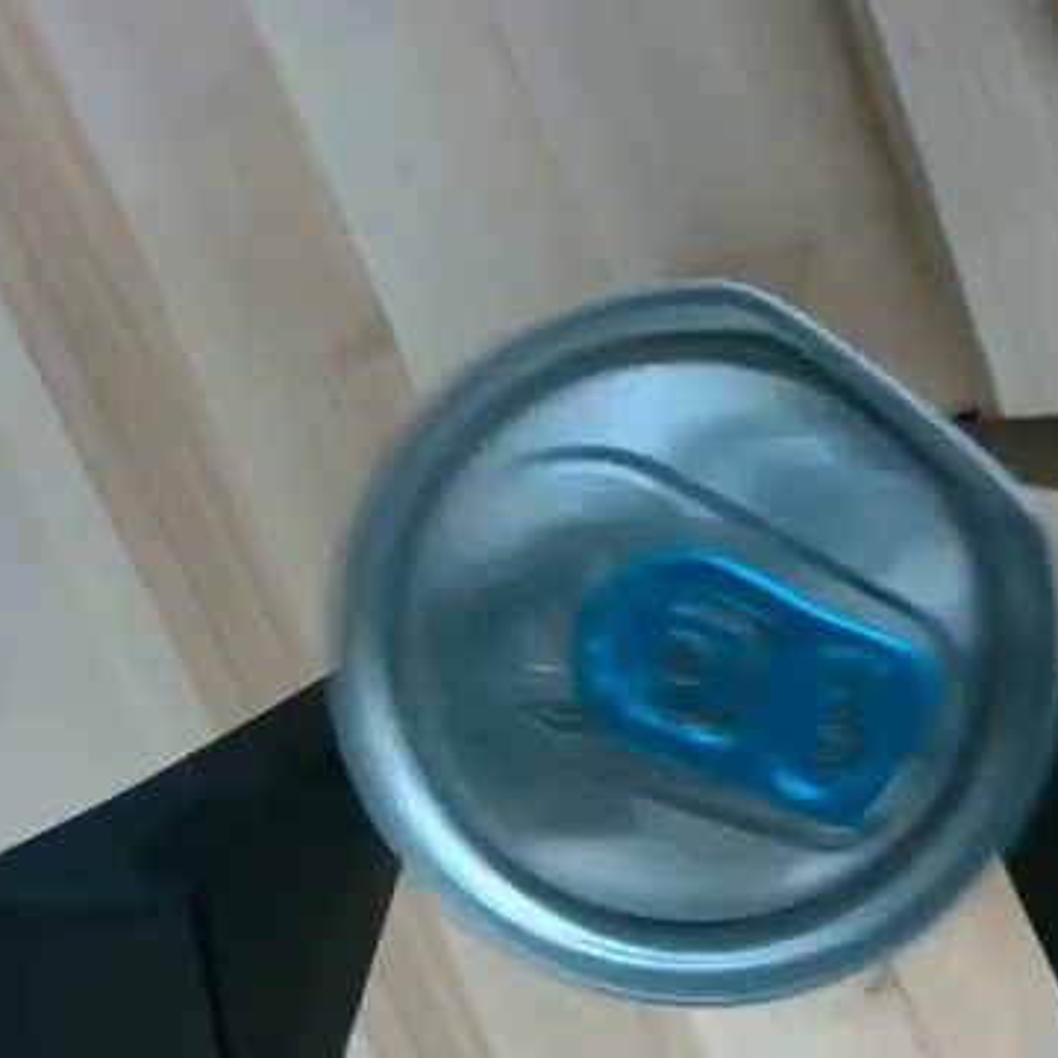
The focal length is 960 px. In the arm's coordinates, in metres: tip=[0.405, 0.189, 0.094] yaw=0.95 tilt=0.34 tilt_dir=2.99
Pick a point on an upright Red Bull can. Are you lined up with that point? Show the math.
Upright Red Bull can: pixel (695, 630)
Where the gripper would land: (717, 693)
Error right in the image ≈ 0.001 m
Error up in the image ≈ 0.013 m
Image right, in the arm's axes = (cos(yaw), sin(yaw)) = (cos(0.95), sin(0.95)) = (0.582, 0.813)
Image up, in the arm's axes = (-sin(yaw), cos(yaw)) = (-0.813, 0.582)
Move = error right · image right + error up · image up = 0.001 · (0.582, 0.813) + 0.013 · (-0.813, 0.582) = (-0.010, 0.008) m
Target = tip + move = (0.405, 0.189) + (-0.010, 0.008) = (0.395, 0.197) m
Length of the move = √((-0.010)² + 0.008²) = 0.013 m
Lined up (within 0.02 m)? 0.013 < 0.02, so yes
